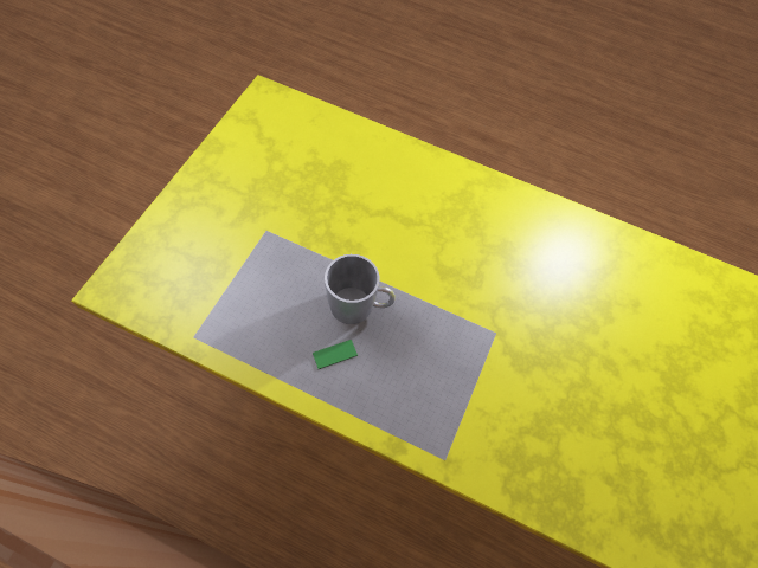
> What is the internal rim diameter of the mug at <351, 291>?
0.087 m
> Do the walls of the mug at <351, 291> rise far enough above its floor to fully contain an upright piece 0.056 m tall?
yes
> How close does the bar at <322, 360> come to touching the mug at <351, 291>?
0.031 m
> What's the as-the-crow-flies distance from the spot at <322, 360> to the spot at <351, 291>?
0.148 m
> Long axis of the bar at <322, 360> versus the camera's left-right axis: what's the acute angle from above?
22°
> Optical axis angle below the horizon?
63°
